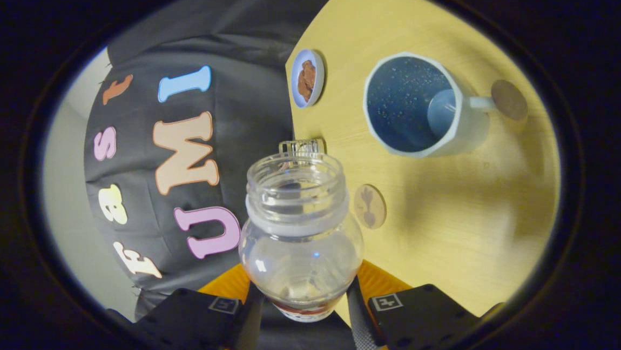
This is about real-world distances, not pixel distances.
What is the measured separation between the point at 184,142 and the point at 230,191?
0.331 m

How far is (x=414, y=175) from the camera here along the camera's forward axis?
21.5 centimetres

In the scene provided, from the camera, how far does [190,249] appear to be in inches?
25.08

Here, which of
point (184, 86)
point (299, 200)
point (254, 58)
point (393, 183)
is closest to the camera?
point (299, 200)

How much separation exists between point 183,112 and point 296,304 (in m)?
0.863

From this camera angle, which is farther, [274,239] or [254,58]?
[254,58]

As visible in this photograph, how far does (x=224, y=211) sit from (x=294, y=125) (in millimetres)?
515

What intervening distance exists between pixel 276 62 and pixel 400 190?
0.842m

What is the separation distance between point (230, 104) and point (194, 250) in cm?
79.6

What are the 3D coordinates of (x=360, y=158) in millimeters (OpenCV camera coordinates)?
(97, -37, 333)

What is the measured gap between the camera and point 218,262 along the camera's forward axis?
68.6 centimetres

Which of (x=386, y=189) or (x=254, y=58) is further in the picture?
(x=254, y=58)

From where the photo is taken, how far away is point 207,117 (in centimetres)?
63.3

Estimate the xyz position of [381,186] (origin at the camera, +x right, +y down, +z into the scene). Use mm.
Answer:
(121, 22, 284)

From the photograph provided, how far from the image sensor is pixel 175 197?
607 mm

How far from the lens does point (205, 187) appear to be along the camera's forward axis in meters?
0.653

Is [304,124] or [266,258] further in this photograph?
[304,124]

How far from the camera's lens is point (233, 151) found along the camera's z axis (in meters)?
0.685

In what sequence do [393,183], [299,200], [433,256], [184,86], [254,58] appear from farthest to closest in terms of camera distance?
1. [254,58]
2. [184,86]
3. [393,183]
4. [433,256]
5. [299,200]

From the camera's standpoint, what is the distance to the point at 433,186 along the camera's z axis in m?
0.185

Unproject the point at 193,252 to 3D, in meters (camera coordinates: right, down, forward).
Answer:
(-0.571, 0.424, 0.642)

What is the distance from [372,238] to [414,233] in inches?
4.31

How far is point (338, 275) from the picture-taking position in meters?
0.077
